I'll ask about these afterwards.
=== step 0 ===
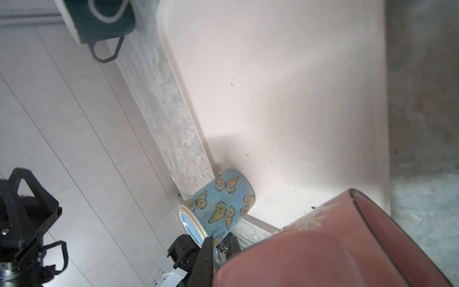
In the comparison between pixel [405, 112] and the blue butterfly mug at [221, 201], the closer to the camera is pixel [405, 112].
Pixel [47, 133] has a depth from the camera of 53.7cm.
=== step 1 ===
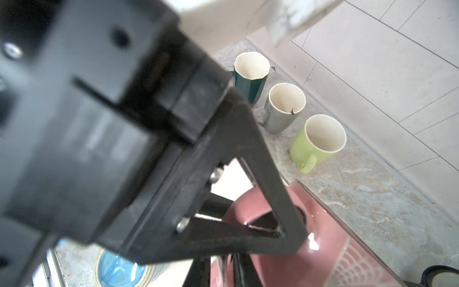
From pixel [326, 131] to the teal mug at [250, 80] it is 19.8cm.
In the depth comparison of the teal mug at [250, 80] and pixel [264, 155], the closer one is pixel [264, 155].
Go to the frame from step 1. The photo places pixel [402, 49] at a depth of 31.2cm.
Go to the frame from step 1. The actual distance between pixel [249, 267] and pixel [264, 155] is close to 4.5cm.
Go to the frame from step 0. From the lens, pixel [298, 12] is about 12.9cm away.
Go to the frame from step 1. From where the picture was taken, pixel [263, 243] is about 7.8cm away.
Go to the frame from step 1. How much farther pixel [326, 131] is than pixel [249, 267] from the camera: 28.1cm.
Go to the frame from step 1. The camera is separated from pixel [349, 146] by 42.8cm.
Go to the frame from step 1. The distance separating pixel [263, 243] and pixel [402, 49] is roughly 46.7cm.
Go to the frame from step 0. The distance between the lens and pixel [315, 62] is 13.4cm.
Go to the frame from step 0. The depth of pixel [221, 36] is 19.3cm.
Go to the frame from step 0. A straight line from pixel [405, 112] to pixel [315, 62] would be 7.0cm long.
